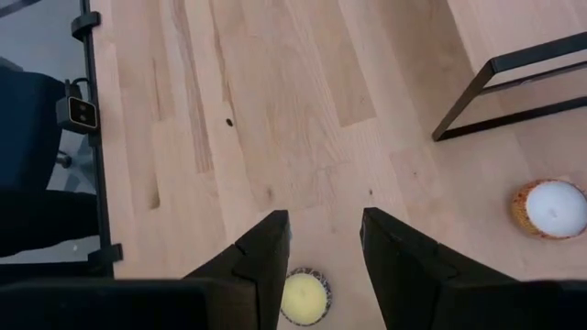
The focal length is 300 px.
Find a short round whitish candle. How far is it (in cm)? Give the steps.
Pixel: (548, 204)
Opposite edges: (549, 180), (549, 237)
Size in the image = 237 - 180 = 57 px
Physical size ≈ 5.7 cm
Distance = focal length * physical size / size in the image = 300 * 5.7 / 57 = 30.0 cm
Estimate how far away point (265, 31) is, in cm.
44.7
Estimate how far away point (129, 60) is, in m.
0.499
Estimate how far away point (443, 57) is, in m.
0.380
